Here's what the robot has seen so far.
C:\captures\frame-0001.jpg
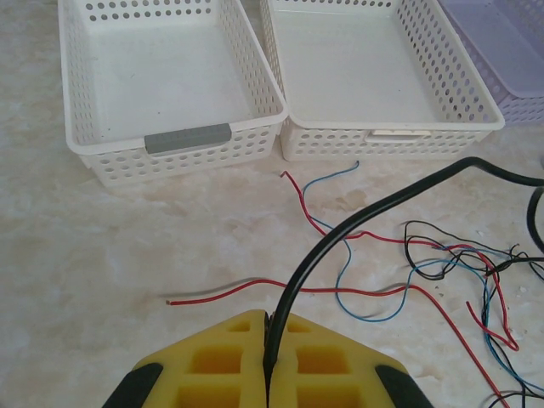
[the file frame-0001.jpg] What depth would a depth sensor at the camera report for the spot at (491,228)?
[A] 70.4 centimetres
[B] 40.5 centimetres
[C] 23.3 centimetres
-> [B] 40.5 centimetres
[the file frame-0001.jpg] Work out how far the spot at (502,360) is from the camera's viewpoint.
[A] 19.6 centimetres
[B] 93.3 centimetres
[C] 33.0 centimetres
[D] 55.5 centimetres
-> [C] 33.0 centimetres
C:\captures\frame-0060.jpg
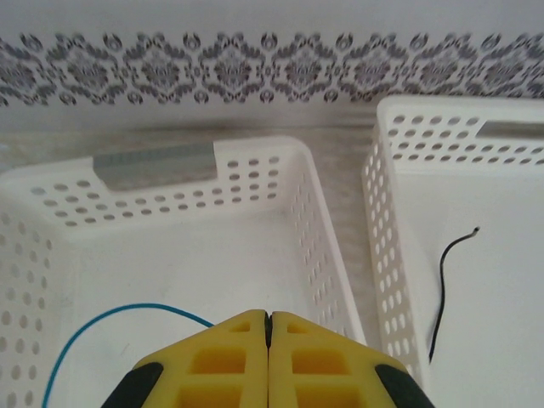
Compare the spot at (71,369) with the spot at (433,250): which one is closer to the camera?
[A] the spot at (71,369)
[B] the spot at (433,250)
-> [A] the spot at (71,369)
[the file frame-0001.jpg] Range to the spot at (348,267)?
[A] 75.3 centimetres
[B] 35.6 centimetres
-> [B] 35.6 centimetres
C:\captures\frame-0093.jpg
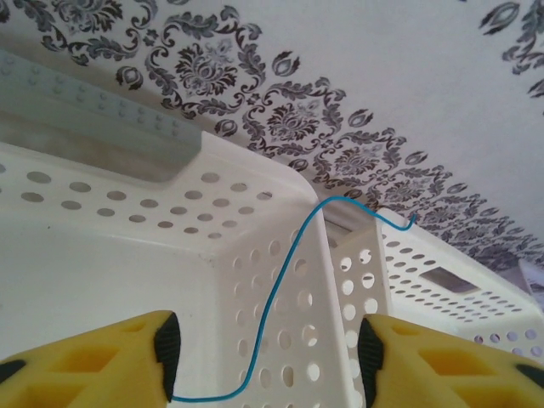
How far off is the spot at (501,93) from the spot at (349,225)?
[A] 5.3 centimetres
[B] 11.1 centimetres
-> [B] 11.1 centimetres
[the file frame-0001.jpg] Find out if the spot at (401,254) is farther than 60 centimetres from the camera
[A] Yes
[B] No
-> [B] No
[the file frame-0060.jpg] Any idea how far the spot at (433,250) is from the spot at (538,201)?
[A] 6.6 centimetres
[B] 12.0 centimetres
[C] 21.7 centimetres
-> [B] 12.0 centimetres
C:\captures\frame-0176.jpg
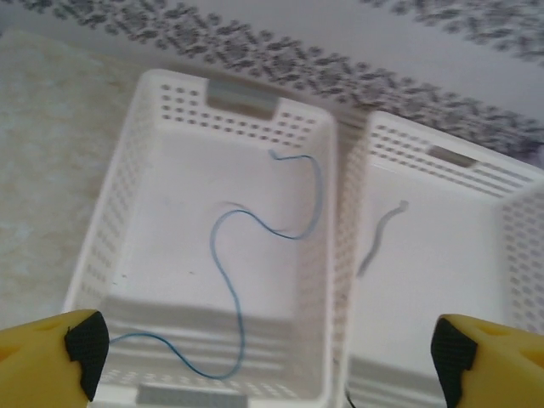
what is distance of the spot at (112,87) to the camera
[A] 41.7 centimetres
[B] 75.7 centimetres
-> [A] 41.7 centimetres
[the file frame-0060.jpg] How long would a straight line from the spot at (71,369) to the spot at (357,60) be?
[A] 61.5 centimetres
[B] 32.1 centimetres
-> [B] 32.1 centimetres
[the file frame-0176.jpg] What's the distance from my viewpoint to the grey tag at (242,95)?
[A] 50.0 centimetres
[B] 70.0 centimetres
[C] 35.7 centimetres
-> [C] 35.7 centimetres
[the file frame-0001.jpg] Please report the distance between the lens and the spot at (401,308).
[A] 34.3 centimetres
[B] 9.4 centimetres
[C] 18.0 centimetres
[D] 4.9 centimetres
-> [A] 34.3 centimetres
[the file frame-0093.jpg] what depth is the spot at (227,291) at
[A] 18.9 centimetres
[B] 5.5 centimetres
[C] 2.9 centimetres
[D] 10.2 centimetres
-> [A] 18.9 centimetres
